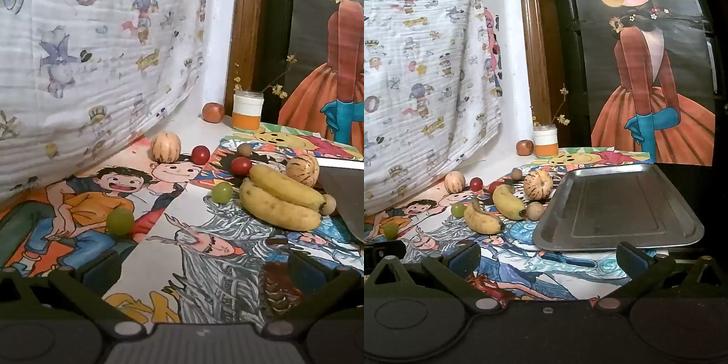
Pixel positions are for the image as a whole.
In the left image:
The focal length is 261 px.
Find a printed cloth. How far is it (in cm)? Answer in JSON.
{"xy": [54, 62], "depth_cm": 20.6}
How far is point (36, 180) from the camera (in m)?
0.236
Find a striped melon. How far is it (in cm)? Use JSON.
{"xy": [303, 170], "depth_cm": 35.6}
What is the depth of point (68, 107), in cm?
24.3
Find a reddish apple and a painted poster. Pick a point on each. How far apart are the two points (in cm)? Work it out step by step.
Reddish apple: pixel (213, 111), depth ≈ 72.8 cm
Painted poster: pixel (352, 62), depth ≈ 79.5 cm
Offset in the image plane ≈ 60.5 cm
Depth offset = 79.5 - 72.8 = 6.7 cm
Total distance = √(offset in the image plane² + depth offset²) = √(60.5² + 6.7²) = 60.9 cm
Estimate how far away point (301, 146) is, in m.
0.619
